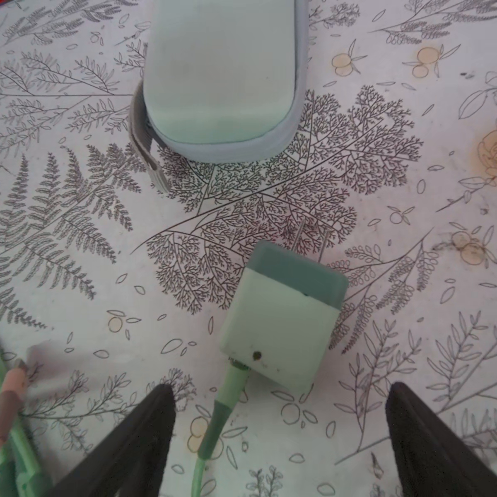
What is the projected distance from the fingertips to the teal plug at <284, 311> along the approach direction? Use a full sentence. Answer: Counting only the direction the gripper points, the teal plug at <284, 311> is ahead of the jaw tips by 0.9 in.
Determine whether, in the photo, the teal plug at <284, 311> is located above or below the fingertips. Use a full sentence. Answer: The teal plug at <284, 311> appears above the fingertips in the photo.
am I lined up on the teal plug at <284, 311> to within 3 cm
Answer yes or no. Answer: Yes.
